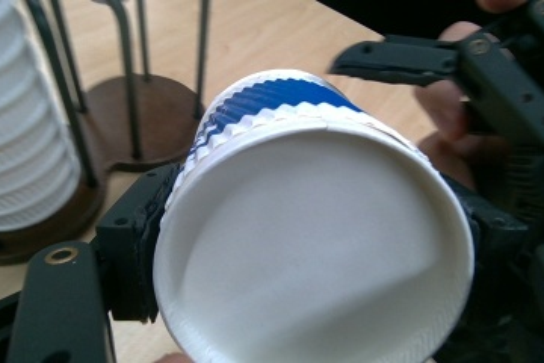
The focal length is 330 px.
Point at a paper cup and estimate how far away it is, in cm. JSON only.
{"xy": [313, 271], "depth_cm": 7.6}
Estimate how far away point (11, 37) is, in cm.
13.7
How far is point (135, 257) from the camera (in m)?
0.074
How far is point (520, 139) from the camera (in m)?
0.121
